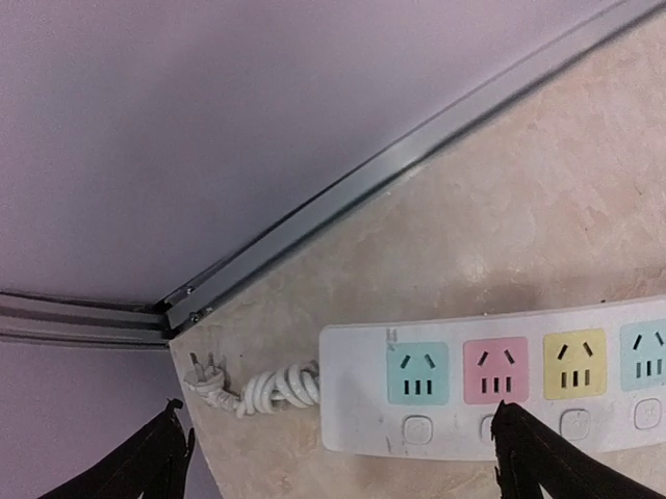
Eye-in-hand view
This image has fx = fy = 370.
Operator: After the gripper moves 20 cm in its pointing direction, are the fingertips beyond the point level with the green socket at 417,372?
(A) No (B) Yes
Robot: (B)
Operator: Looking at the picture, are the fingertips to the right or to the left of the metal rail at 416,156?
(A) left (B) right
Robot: (A)
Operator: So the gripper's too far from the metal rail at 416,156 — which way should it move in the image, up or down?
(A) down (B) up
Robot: (B)
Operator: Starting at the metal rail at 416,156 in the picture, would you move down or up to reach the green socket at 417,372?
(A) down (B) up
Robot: (A)
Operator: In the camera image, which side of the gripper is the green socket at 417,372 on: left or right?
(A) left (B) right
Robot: (B)
